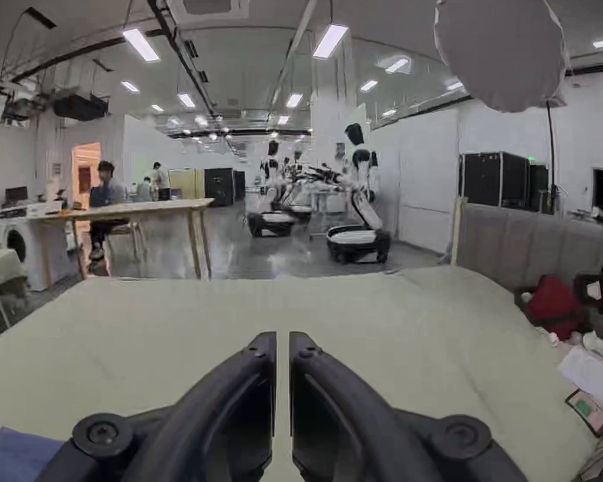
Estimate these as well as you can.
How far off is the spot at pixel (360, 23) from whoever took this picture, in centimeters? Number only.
441.1
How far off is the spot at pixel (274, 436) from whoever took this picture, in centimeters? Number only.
35.7
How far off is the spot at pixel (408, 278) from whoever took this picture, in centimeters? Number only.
110.5
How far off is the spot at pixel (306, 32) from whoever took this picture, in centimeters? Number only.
482.8
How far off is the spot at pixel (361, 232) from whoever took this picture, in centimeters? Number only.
265.5
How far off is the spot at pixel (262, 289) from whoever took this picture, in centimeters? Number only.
100.6
